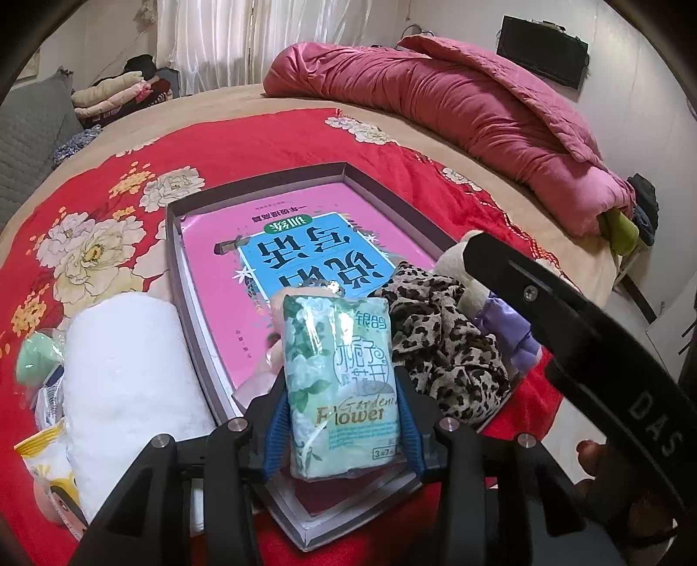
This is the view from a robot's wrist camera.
Does the point at (209,271) sit beyond the 5 in mark from the camera?
Yep.
Which object lies further away from the lens, the point at (143,163) or the point at (330,362)?
point at (143,163)
How much distance separates the camera from the point at (398,426) in inches? Roughly is fine.
4
